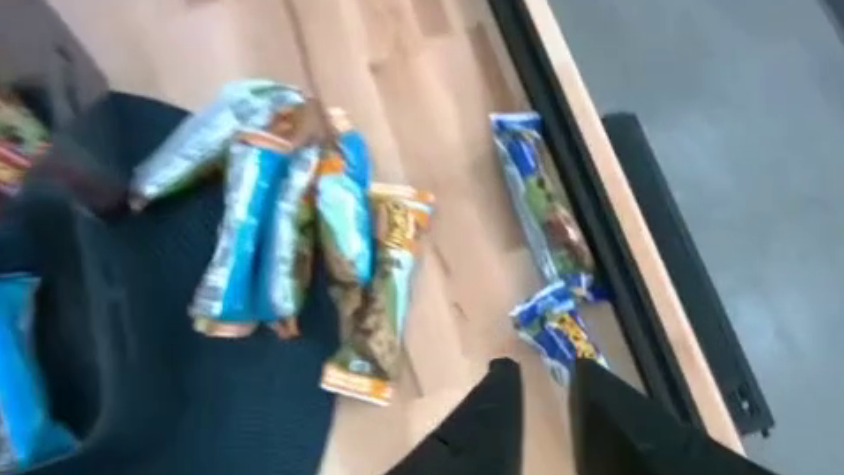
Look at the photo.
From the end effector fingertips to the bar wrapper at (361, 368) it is 23.8 cm.
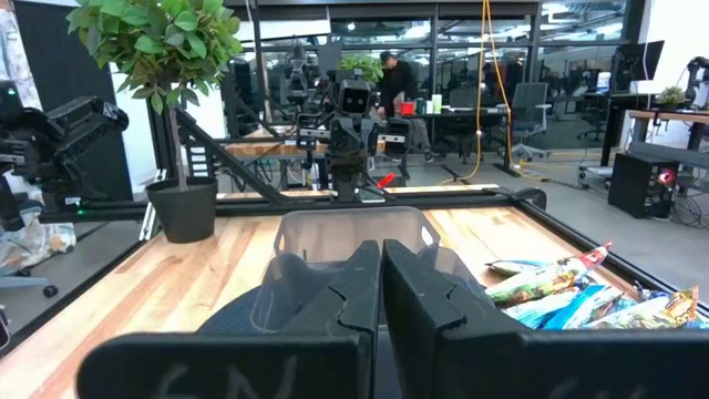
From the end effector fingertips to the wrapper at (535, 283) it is 36.6 cm.
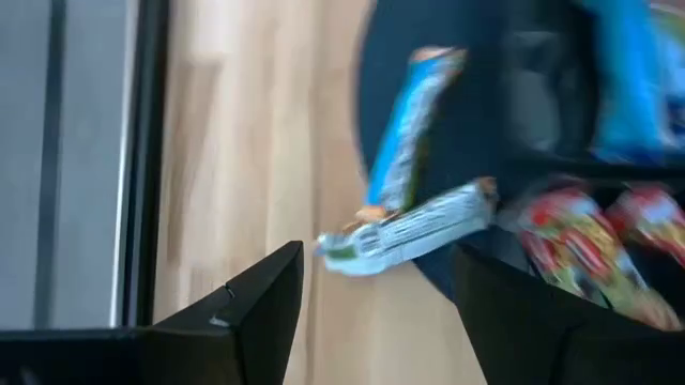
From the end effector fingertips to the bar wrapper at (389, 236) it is 12.0 cm.
